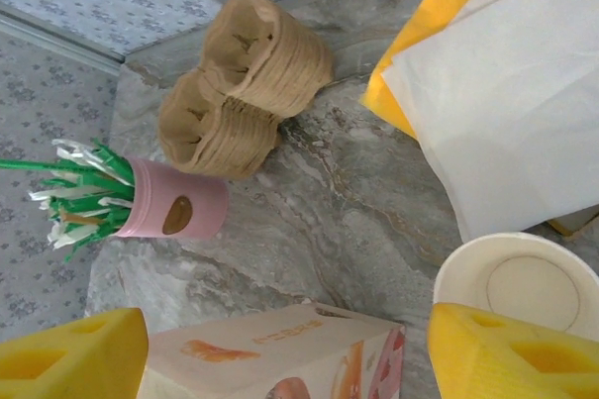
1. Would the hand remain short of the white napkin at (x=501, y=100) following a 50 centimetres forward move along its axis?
No.
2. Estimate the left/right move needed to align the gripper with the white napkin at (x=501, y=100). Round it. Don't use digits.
Right: nineteen centimetres.
